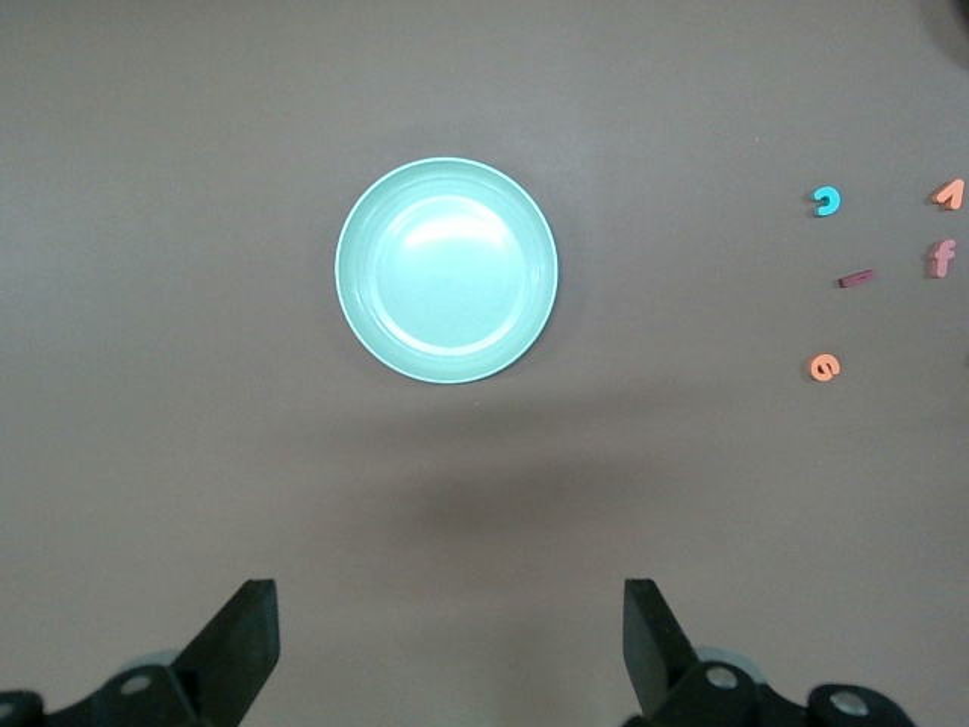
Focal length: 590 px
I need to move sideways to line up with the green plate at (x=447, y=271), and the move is 1.1 inches to the left.
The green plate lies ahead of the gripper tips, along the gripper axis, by 15.0 inches.
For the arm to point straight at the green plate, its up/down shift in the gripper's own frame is 4.7 inches up.
